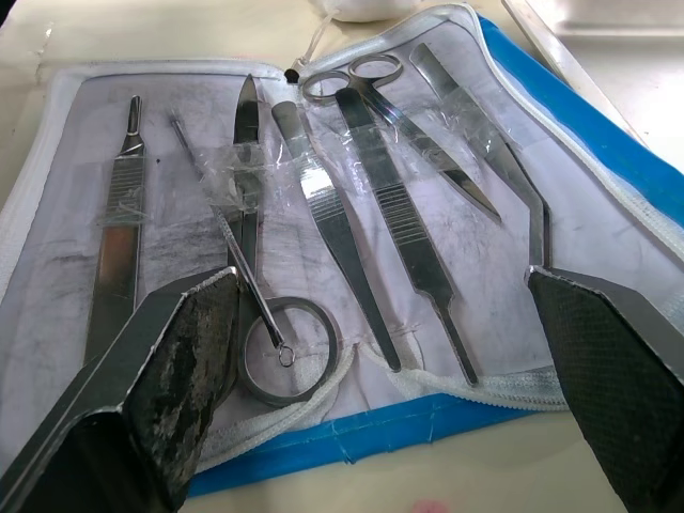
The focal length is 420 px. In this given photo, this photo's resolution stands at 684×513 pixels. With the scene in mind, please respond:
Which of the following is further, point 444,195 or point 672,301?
point 444,195

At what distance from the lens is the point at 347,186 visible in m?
0.125

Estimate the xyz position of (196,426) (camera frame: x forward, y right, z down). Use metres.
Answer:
(0.072, -0.025, 0.031)

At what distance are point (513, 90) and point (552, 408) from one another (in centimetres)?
10.8

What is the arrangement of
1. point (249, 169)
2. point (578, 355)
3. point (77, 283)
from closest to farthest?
1. point (578, 355)
2. point (77, 283)
3. point (249, 169)

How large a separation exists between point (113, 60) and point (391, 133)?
137mm

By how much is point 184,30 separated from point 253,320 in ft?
0.601

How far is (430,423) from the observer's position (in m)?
0.086

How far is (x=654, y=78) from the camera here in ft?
0.526

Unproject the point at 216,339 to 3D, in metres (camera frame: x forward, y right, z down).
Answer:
(0.084, -0.025, 0.018)

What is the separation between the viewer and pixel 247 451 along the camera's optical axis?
8.4 cm

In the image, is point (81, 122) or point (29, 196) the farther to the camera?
point (81, 122)

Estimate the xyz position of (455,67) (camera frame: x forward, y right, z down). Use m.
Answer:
(0.160, 0.045, -0.070)

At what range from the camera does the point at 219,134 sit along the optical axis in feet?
0.474

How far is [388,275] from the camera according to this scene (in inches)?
4.24

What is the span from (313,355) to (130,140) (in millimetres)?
100

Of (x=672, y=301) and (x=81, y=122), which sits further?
(x=81, y=122)

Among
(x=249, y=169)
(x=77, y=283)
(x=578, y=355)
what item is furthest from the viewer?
(x=249, y=169)

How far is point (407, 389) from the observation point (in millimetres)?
91

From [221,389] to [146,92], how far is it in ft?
0.421

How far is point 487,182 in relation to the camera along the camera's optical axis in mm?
123

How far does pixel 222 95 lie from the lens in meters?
0.161

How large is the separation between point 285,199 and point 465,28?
0.112m
